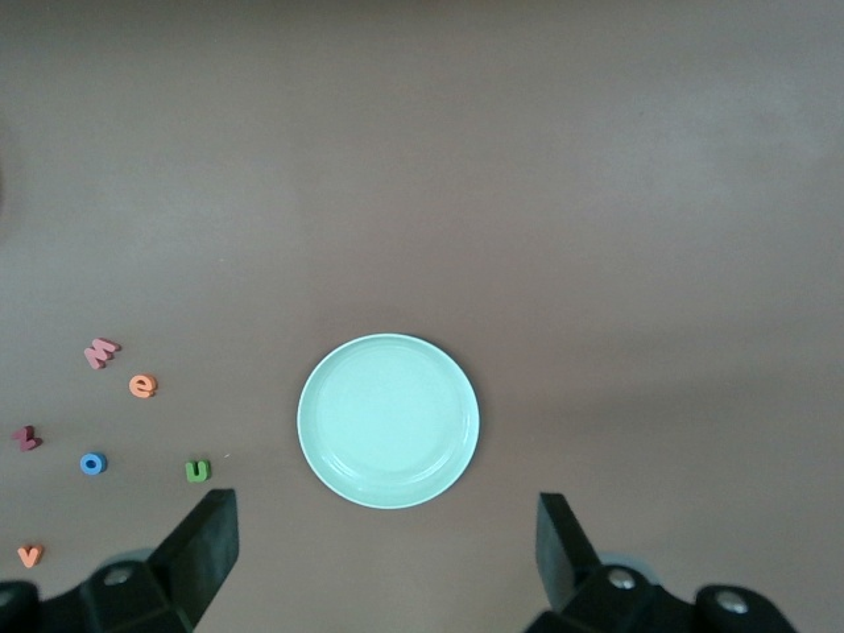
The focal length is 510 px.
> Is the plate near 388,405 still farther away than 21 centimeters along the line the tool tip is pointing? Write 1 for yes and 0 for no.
1
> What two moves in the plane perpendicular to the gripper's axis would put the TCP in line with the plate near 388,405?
left: 2.7 centimeters / down: 8.5 centimeters
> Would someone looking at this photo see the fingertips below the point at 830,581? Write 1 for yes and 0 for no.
0
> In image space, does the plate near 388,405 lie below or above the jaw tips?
above
